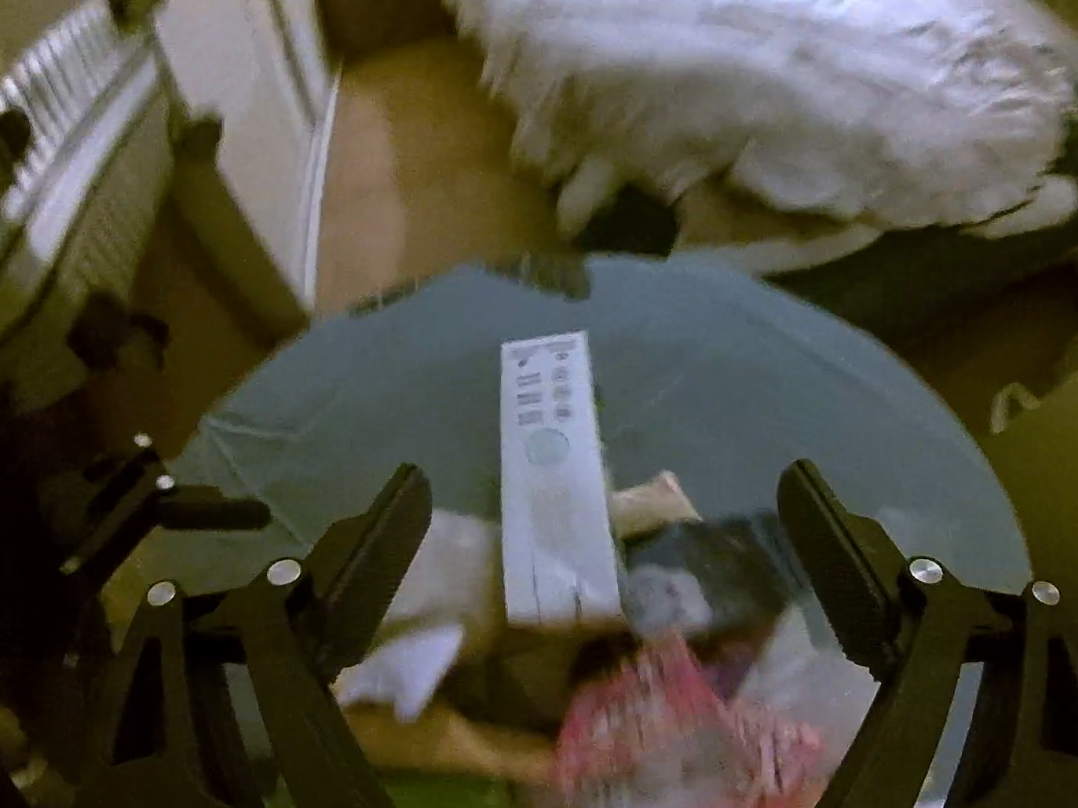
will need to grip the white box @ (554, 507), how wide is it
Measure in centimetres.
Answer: 4.0 centimetres
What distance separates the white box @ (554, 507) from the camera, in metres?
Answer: 0.171 metres
